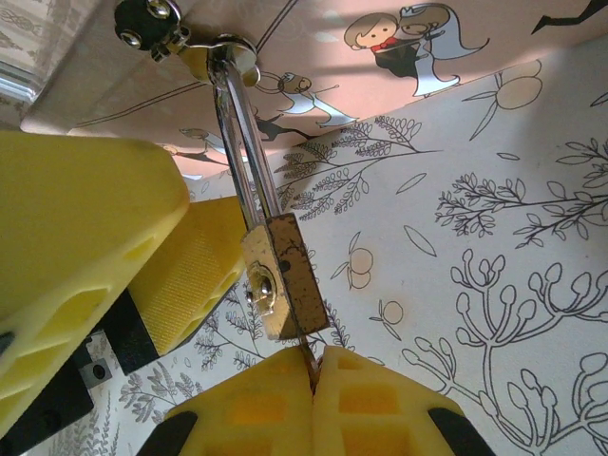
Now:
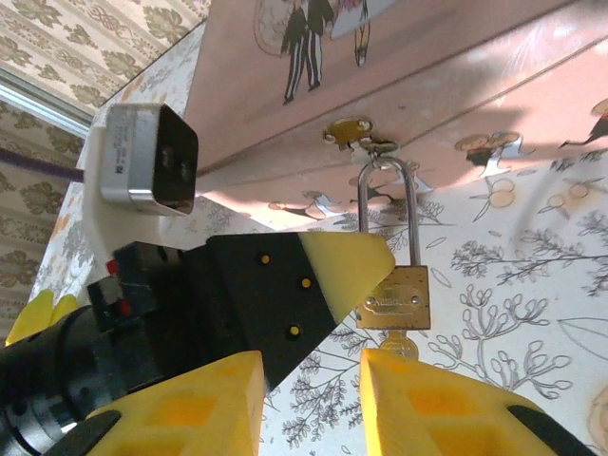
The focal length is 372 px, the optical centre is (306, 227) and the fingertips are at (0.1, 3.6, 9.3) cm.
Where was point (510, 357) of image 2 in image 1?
[543, 382]
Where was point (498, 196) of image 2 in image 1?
[513, 89]
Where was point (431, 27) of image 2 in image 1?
out of view
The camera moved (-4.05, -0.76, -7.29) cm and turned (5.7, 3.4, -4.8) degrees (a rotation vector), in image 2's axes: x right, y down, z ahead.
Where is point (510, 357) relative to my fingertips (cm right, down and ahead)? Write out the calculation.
In image 1: (543, 382)
Lens distortion: small
With the camera's turn undone = (543, 382) rotated by (-5.7, -3.4, 4.8) degrees = (509, 440)
Disparity in y = 440 - 357 = 83 px
Pixels from centre = 440 - 227 = 213 px
Depth = (focal length * move down - pixels from centre * move ahead) / disparity = (372 * (-0.76) - 213 * (-7.29)) / 83 = (-282.72 - (-1552.77)) / 83 = 1270.05 / 83 = 15.3 cm
Right of the camera = (x - centre x) * depth / focal length = (510 - 306) * 15.3 / 372 = 8.4 cm
Down from the camera = (y - centre y) * depth / focal length = (357 - 227) * 15.3 / 372 = 5.3 cm
Offset = (right, down, depth) - fingertips = (8.4, 5.3, 15.3) - (0.1, 3.6, 9.3) = (8.3, 1.7, 6.0) cm
Between the fingers? no
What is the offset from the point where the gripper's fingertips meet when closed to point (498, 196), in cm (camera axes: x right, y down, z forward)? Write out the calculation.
In image 1: (513, 89)
Lens distortion: small
With the camera's turn undone = (513, 89) rotated by (-5.7, -3.4, 4.8) degrees = (488, 149)
Disparity in y = 149 - 196 = -47 px
Pixels from centre = 149 - 227 = -78 px
Depth = (focal length * move down - pixels from centre * move ahead) / disparity = (372 * (-0.76) - (-78) * (-7.29)) / (-47) = (-282.72 - 568.62) / (-47) = -851.34 / (-47) = 18.1 cm
Right of the camera = (x - centre x) * depth / focal length = (498 - 306) * 18.1 / 372 = 9.3 cm
Down from the camera = (y - centre y) * depth / focal length = (196 - 227) * 18.1 / 372 = -1.5 cm
Offset = (right, down, depth) - fingertips = (9.3, -1.5, 18.1) - (0.1, 3.6, 9.3) = (9.2, -5.1, 8.8) cm
Between the fingers? no
